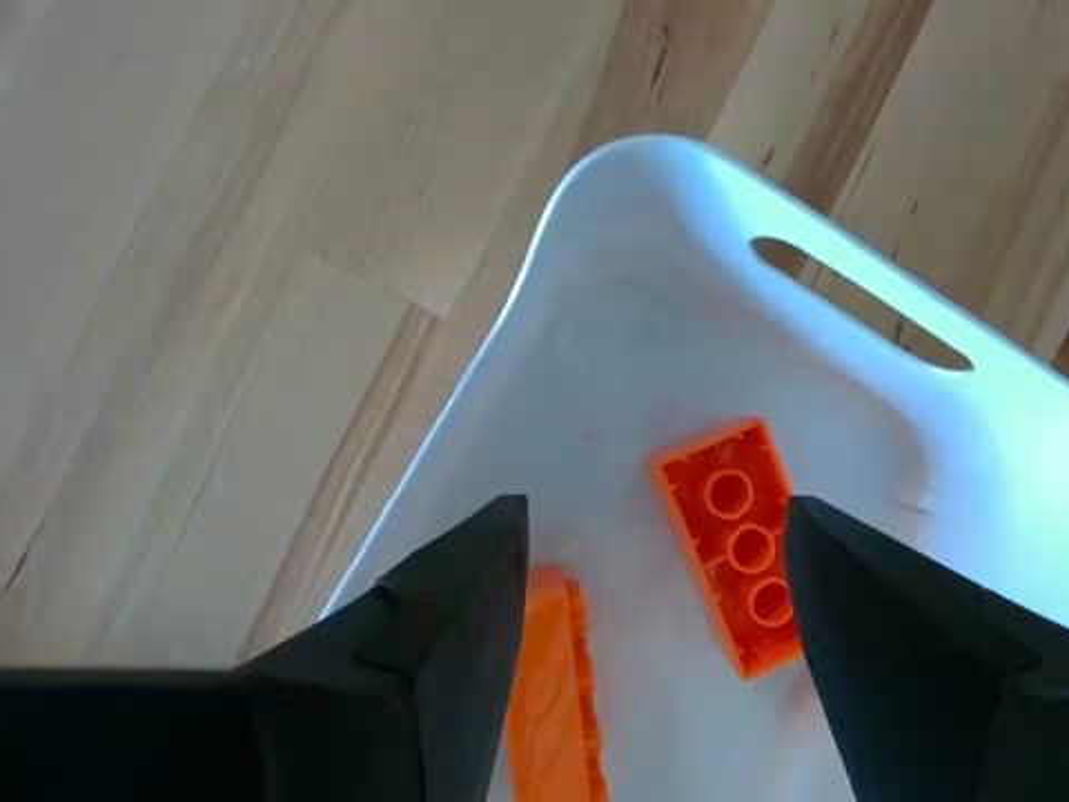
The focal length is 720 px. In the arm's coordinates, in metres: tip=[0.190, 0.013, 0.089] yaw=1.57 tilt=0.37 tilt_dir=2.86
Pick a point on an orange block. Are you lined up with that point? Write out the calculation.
Orange block: at (722, 482)
Spot straight below the gripper: (601, 476)
Error right in the image ≈ 0.031 m
Error up in the image ≈ 0.000 m
Image right, in the arm's axes = (cos(yaw), sin(yaw)) = (cos(1.57), sin(1.57)) = (0.001, 1.000)
Image up, in the arm's axes = (-sin(yaw), cos(yaw)) = (-1.000, 0.001)
Move = error right * image right + error up * image up = 0.031 * (0.001, 1.000) + 0.000 * (-1.000, 0.001) = (0.000, 0.031) m
Target = tip + move = (0.190, 0.013) + (0.000, 0.031) = (0.190, 0.044) m
Length of the move = sqrt(0.000^2 + 0.031^2) = 0.031 m
Lined up (within 0.02 m)? 0.031 >= 0.02, so no
